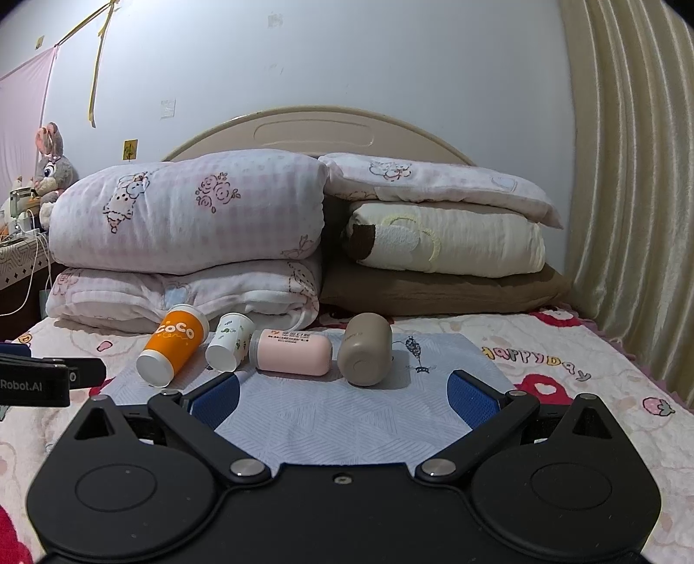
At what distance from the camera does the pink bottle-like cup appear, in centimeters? 44.9
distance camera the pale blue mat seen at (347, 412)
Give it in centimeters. 39.7
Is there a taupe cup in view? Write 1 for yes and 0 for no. 1
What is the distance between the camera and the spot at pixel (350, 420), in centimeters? 38.4
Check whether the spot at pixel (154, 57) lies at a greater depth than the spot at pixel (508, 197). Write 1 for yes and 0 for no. 1
